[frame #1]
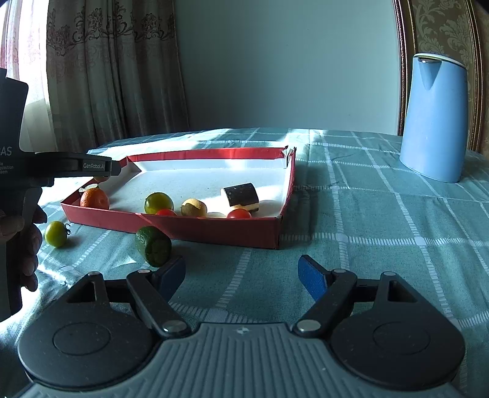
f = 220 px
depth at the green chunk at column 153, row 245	19.0 cm
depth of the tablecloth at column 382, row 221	22.2 cm
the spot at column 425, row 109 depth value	28.2 cm
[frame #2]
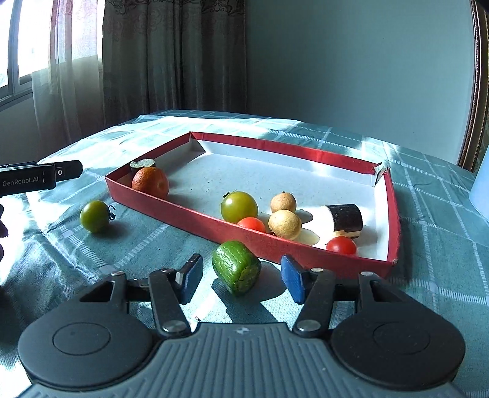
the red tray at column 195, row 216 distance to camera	19.0 cm
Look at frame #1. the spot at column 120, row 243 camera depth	23.3 cm
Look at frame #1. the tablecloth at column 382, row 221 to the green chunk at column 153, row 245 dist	23.9 cm
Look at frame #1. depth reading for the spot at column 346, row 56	80.4 cm
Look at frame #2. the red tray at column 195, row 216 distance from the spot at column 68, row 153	47.6 cm
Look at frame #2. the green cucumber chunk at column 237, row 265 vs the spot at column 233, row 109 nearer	The green cucumber chunk at column 237, row 265
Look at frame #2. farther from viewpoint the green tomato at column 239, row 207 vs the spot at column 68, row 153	The spot at column 68, row 153
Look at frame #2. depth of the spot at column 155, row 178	23.6 cm
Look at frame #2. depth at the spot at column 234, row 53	116.2 cm
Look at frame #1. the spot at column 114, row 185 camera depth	37.6 cm
